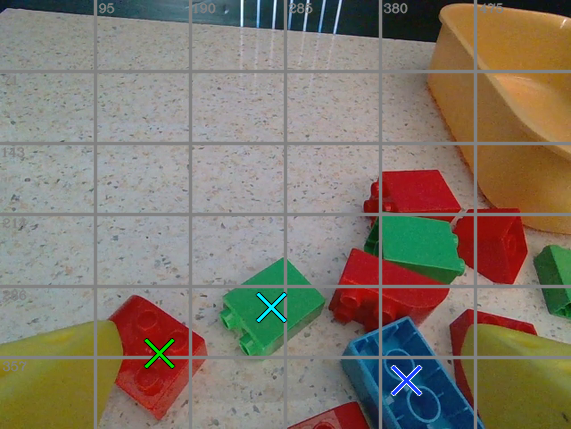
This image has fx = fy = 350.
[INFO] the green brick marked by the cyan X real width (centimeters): 4
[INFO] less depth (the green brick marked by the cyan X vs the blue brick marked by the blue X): blue brick
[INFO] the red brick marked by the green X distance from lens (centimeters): 14
